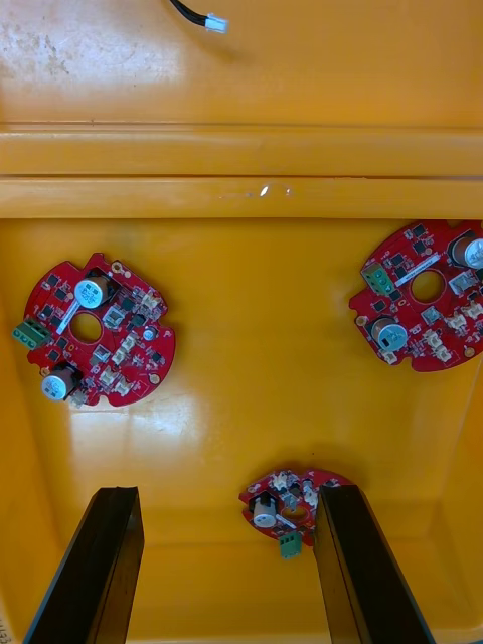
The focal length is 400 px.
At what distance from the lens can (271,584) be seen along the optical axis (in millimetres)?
305

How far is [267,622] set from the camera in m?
0.286

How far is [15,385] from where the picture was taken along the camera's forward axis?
0.248 m

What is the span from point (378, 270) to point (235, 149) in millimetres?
119

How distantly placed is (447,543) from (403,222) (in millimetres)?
251

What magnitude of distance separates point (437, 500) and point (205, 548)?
0.619ft

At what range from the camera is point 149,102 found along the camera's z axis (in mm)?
194

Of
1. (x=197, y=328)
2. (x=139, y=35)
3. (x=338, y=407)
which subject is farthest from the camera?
(x=338, y=407)

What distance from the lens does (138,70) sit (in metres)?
0.188

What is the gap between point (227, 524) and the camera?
312 mm

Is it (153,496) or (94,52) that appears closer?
(94,52)

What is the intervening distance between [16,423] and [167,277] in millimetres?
137

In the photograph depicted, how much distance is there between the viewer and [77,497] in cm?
29.7

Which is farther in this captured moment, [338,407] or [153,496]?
[153,496]

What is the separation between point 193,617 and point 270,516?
0.320ft

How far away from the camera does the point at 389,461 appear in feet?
0.950

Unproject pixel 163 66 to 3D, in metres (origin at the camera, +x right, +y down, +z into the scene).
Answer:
(-0.033, -0.118, 0.188)

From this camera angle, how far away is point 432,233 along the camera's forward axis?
0.724 feet

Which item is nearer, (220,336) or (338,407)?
(220,336)

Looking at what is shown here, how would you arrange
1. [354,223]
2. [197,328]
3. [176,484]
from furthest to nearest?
[176,484] > [197,328] > [354,223]

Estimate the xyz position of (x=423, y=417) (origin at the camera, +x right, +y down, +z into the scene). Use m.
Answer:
(0.133, 0.073, 0.274)

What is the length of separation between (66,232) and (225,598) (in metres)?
0.287

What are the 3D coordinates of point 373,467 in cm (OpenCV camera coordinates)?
(10.5, 11.5, 29.1)
